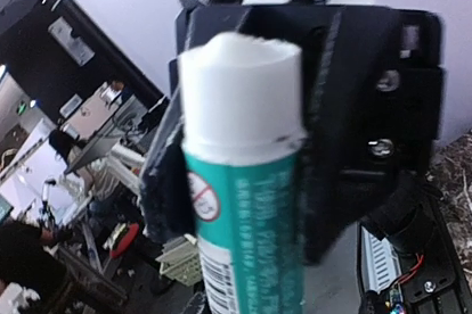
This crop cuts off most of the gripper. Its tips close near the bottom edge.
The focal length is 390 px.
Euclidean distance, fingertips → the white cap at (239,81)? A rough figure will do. approx. 7 centimeters
